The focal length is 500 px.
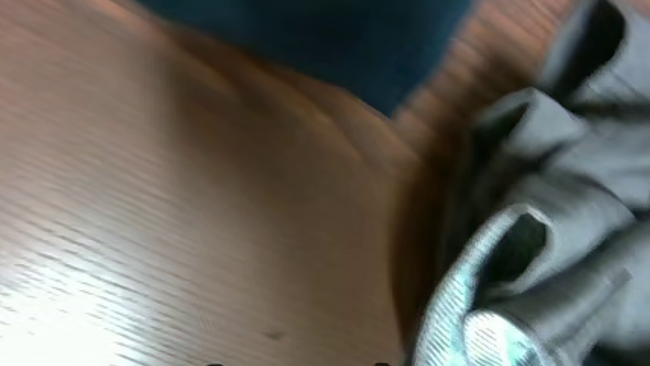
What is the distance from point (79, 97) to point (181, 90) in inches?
1.53

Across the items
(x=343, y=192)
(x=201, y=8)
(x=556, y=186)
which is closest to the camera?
(x=201, y=8)

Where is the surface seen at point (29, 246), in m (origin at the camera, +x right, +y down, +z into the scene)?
(-0.115, 0.025, 0.184)

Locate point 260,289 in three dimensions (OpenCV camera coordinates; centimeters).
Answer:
(-2.9, 4.7, 21.5)

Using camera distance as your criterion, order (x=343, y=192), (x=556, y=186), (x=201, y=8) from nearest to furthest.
(x=201, y=8) < (x=556, y=186) < (x=343, y=192)

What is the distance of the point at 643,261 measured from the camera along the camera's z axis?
0.20 meters

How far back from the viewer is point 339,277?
0.23m

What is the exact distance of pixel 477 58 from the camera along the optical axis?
24.1cm

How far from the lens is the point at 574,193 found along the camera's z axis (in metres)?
0.19

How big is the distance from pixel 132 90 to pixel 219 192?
0.05 metres

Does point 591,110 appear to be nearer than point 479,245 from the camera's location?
No

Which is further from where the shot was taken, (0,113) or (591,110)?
(591,110)

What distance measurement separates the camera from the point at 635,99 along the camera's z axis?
0.23 m

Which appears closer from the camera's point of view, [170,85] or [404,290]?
[170,85]

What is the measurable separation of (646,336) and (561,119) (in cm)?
10.0

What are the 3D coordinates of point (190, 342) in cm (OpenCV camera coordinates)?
(-5.8, 6.9, 20.6)

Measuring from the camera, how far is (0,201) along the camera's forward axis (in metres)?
0.18

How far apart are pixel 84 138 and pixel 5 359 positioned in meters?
0.09

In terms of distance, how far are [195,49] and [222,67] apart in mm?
13

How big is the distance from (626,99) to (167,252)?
8.51 inches

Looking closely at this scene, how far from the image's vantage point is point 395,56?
0.18 meters

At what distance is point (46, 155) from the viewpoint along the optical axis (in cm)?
18.5

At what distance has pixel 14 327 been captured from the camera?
18.4cm
